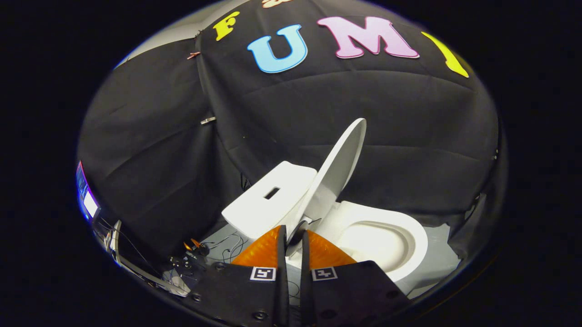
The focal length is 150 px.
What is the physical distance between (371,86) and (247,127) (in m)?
0.75

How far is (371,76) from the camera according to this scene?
381 mm

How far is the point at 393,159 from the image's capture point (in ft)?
1.77

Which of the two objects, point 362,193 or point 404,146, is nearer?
point 404,146

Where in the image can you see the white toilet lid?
(338, 163)

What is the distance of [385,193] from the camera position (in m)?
0.66

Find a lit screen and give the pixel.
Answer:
(86, 195)

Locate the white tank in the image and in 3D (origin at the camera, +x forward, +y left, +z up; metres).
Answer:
[268, 200], at (0.459, 0.084, -0.112)

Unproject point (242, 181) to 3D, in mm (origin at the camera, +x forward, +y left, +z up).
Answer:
(1186, 440, -115)

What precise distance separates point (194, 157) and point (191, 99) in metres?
0.45

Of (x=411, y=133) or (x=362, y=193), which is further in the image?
(x=362, y=193)

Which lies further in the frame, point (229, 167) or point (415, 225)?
point (229, 167)

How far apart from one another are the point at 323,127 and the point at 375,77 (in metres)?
0.34

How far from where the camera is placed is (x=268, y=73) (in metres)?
0.56

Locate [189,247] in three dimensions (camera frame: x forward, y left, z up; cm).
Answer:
(83.7, 88.2, -75.2)

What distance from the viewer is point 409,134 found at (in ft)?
1.43

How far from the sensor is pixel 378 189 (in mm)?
676

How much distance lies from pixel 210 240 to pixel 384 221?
1269mm

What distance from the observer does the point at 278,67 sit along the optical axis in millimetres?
522

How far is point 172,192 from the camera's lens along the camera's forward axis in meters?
0.70
